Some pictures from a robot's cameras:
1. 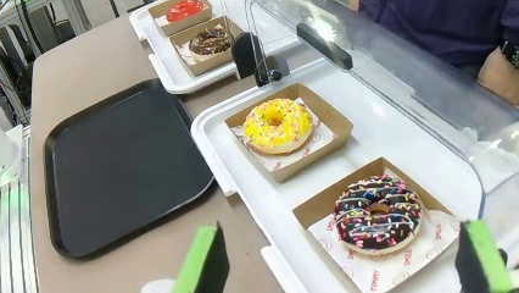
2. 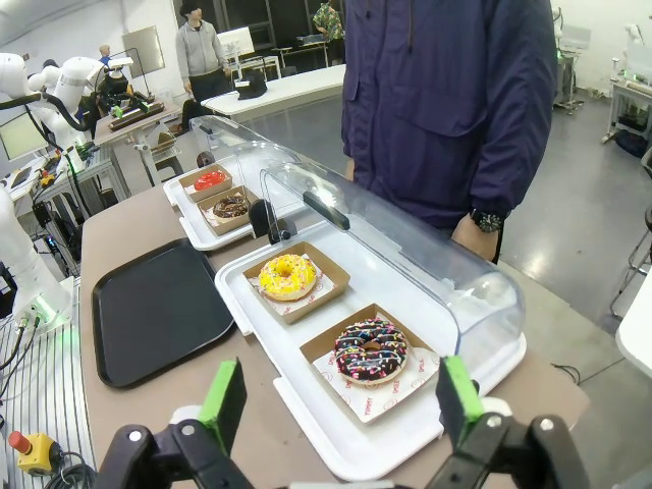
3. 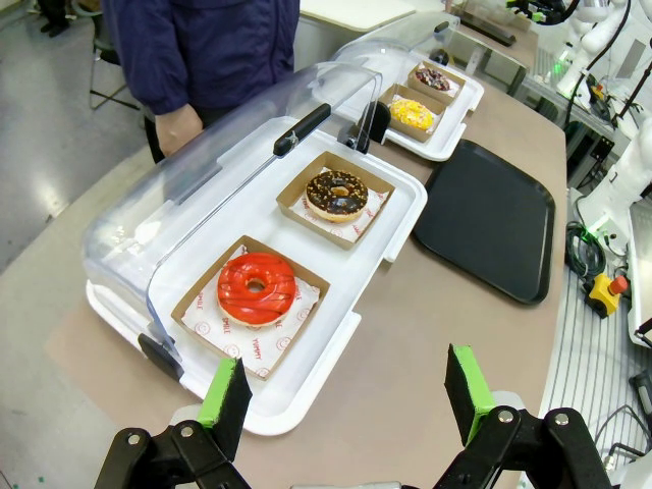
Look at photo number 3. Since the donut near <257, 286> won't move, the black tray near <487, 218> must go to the left in the image to meet it.
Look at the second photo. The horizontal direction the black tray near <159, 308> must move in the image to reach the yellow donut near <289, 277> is right.
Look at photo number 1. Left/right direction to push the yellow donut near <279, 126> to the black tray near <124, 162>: left.
